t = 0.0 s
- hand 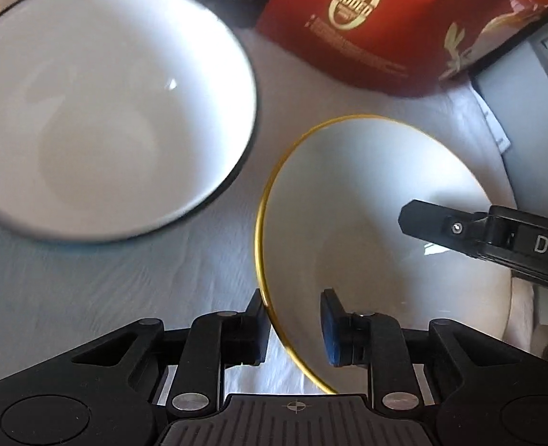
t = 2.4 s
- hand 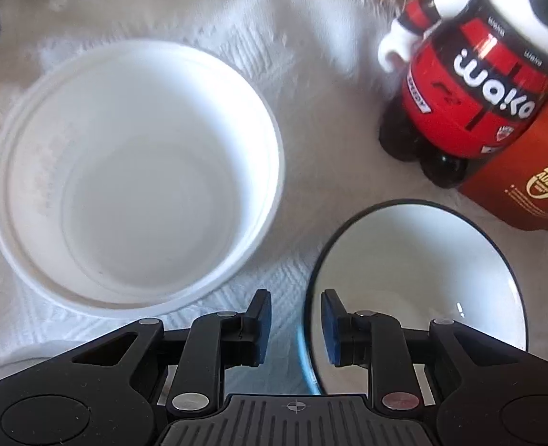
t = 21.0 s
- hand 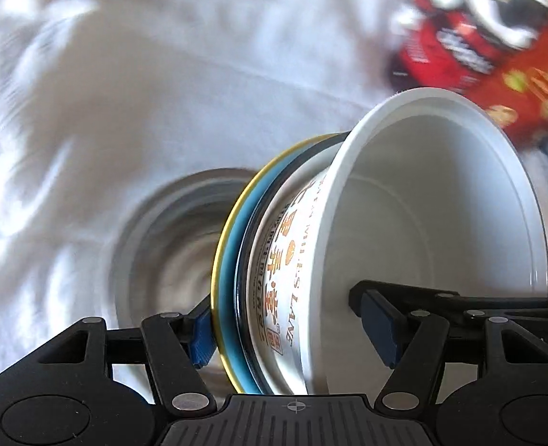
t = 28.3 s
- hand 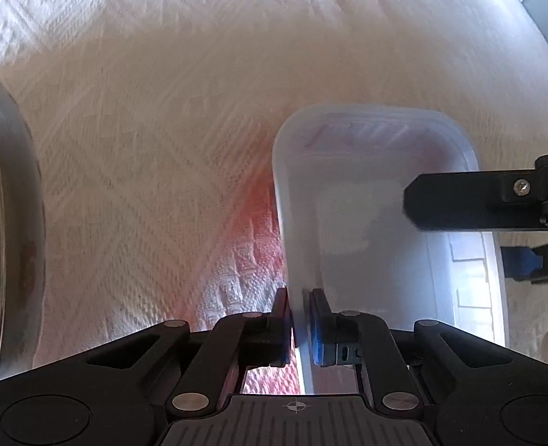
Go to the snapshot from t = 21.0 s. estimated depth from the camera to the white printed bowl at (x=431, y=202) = 16.6 centimetres
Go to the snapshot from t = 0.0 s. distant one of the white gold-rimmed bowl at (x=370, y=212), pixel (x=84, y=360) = The white gold-rimmed bowl at (x=370, y=212)
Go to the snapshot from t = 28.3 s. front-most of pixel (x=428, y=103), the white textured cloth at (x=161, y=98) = The white textured cloth at (x=161, y=98)
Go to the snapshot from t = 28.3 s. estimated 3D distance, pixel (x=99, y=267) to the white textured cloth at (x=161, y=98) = 9.1 centimetres
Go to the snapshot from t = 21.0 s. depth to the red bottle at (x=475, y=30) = 27.8 centimetres
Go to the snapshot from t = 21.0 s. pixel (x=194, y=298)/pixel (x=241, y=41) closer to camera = Pixel (x=194, y=298)
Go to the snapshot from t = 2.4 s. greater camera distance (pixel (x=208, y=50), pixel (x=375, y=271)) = Pixel (x=208, y=50)
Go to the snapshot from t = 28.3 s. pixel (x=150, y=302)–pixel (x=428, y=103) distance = 21.5 centimetres
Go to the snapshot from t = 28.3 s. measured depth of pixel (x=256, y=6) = 20.2 centimetres
